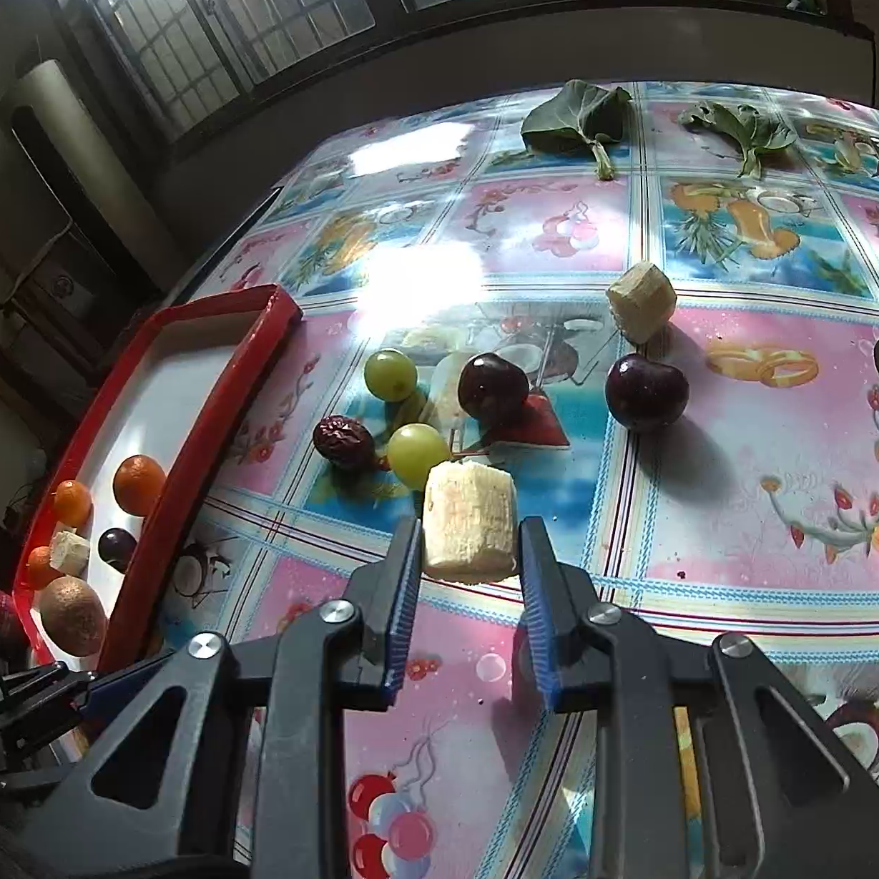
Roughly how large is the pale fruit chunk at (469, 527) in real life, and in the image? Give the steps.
Real span ≈ 3.1 cm
Edge pixels: (468, 462), (470, 583)
Span in pixels = √((470 − 468)² + (583 − 462)²) = 121 px
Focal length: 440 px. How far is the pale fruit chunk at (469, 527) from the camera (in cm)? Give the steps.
Distance = focal length × real span / span in pixels = 440 × 3.1 / 121 = 11.3 cm
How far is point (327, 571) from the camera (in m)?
0.17
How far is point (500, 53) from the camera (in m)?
0.88
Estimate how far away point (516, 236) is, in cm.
25.4
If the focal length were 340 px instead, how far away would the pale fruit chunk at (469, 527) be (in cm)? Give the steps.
Distance = focal length × real span / span in pixels = 340 × 3.1 / 121 = 8.7 cm
